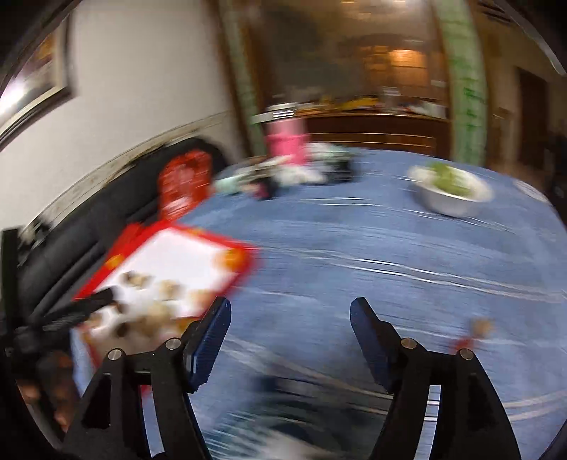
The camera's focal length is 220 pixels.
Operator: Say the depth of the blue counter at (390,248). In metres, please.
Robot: ~0.267 m
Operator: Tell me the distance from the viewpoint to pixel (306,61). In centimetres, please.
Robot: ~107.9 cm
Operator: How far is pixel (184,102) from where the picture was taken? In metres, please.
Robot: ~1.259 m
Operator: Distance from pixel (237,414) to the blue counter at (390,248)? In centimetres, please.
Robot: ~25.9 cm
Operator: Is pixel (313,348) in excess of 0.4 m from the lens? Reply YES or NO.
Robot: NO
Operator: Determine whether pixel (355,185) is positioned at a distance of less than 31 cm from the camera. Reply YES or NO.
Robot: NO
